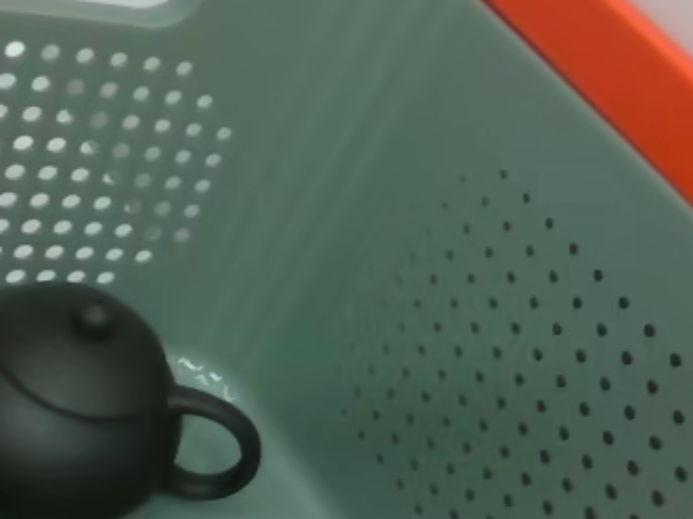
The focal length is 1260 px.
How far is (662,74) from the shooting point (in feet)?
1.04

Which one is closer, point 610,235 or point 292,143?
point 610,235

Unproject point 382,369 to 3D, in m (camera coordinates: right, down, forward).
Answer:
(0.011, 0.034, 0.397)

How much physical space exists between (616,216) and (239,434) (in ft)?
0.45

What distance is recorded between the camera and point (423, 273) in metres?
0.38

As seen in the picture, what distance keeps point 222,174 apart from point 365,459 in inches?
4.02

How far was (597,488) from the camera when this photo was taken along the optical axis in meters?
0.34

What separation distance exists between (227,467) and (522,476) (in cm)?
10.6

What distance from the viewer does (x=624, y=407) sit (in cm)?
33.1

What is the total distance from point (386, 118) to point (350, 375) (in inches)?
3.32

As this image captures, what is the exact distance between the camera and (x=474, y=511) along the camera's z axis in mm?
373

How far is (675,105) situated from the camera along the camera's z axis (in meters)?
0.31

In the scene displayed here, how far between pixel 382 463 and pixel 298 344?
51 mm

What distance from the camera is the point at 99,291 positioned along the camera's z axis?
1.251ft

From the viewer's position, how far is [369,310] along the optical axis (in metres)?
0.40

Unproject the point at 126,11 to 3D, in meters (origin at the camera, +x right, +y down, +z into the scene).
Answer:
(-0.060, -0.068, 0.347)

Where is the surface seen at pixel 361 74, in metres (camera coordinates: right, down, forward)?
(0.004, -0.055, 0.380)

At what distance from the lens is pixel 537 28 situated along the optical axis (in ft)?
1.12

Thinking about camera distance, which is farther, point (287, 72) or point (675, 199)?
point (287, 72)

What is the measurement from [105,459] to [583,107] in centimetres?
16.1

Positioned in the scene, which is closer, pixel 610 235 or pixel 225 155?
pixel 610 235
